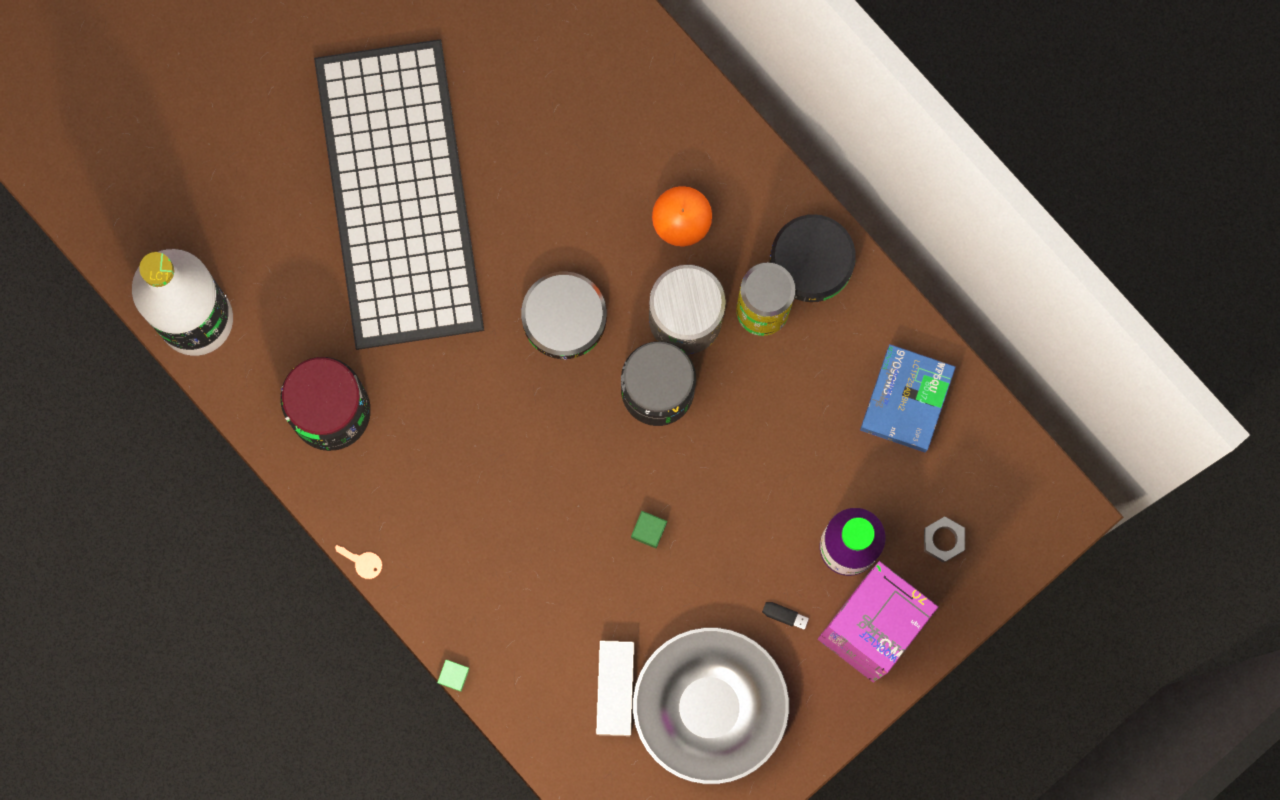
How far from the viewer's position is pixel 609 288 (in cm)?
351.2

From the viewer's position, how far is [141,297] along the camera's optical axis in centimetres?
329.7

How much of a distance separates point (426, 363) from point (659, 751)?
1.492 ft

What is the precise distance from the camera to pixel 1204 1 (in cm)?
421.2

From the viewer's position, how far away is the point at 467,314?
11.451 ft

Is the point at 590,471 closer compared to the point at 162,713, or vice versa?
the point at 590,471

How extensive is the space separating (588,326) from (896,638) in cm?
46.1

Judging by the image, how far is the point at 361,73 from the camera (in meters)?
3.525

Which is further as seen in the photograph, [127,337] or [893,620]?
[127,337]

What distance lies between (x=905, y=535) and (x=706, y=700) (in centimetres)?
25.9

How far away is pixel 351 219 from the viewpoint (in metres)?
3.502

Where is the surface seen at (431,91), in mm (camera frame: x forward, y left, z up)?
(3520, 211, 312)

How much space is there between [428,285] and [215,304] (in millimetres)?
239

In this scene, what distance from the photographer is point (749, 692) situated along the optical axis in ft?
11.332

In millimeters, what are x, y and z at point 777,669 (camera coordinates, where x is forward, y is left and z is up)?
(3413, -135, -264)

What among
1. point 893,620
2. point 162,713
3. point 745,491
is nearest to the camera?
point 893,620

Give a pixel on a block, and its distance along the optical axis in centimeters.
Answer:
[615, 688], 341.9 centimeters

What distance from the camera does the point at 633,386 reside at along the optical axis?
3.391 metres
